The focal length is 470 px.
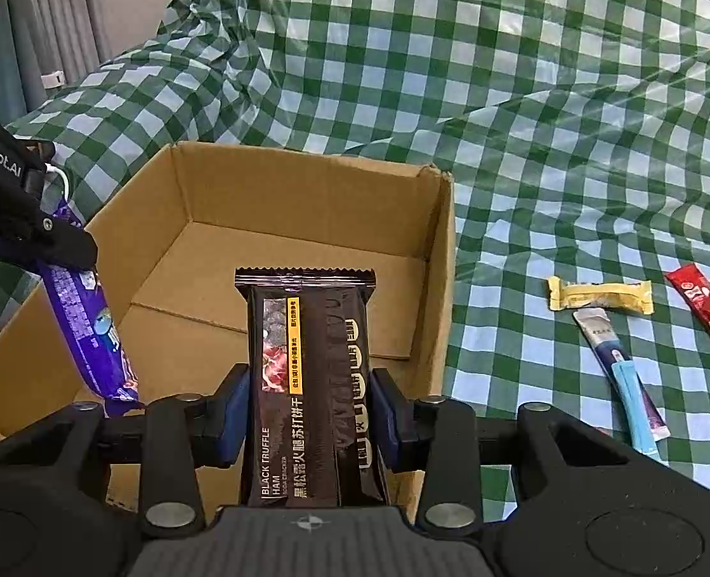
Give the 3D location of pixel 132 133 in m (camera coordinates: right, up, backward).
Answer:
(-0.240, 0.168, -0.457)

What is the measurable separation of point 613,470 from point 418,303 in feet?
1.163

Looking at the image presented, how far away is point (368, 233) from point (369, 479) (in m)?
0.361

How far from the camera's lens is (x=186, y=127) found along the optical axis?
0.536m

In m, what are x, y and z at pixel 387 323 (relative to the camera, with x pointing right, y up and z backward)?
(0.028, -0.030, -0.402)

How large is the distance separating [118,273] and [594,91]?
0.590m

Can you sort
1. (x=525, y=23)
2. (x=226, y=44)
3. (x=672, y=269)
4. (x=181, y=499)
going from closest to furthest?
(x=181, y=499)
(x=672, y=269)
(x=525, y=23)
(x=226, y=44)

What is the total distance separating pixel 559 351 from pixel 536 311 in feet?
0.170

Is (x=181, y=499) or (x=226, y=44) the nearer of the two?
(x=181, y=499)

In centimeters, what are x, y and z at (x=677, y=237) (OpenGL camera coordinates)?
(43.5, 6.2, -52.6)

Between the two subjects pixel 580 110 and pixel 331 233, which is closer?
pixel 331 233

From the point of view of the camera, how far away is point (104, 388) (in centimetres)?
19.4

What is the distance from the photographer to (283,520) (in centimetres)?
5.8

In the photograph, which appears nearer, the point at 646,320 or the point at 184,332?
the point at 184,332

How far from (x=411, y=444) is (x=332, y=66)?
2.086 feet

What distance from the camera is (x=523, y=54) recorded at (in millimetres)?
551

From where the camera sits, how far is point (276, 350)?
5.06 inches

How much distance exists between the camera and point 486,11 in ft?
1.766

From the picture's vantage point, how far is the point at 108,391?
0.195m

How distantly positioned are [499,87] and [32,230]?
1.934 feet

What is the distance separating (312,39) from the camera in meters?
0.609

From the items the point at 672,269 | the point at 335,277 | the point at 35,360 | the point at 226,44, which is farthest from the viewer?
the point at 226,44

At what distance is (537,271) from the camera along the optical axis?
0.488m
